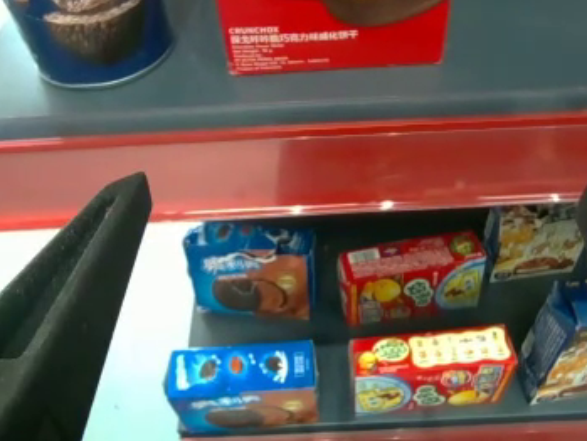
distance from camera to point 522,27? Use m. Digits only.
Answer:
0.263
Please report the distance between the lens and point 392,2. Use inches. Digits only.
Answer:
8.9
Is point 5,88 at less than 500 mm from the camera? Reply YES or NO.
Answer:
YES
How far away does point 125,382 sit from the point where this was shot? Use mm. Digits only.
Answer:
1141
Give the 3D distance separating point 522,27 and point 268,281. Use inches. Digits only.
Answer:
15.6
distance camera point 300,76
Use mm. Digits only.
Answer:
251
